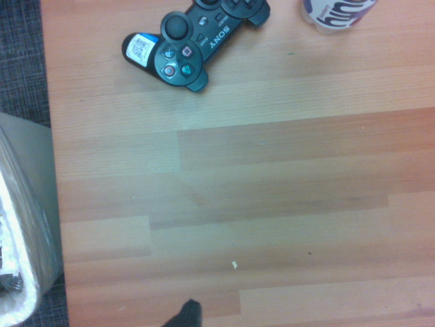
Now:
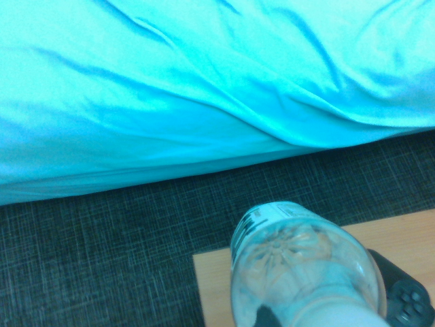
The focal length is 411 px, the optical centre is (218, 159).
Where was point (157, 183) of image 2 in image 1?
out of view
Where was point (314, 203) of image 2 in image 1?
out of view
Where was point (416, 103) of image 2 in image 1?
out of view
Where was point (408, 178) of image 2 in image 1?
out of view
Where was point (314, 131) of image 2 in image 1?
out of view
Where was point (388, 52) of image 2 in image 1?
out of view
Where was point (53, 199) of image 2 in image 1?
out of view
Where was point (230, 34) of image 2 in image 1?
out of view
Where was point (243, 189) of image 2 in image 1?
out of view
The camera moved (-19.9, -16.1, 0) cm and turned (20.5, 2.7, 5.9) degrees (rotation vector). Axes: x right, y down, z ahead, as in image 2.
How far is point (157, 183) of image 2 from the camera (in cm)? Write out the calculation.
In image 1: out of view, so can't triangulate
Depth ≈ 102.6 cm
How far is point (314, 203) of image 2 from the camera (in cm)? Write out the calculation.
In image 1: out of view, so can't triangulate
Depth ≈ 102.2 cm
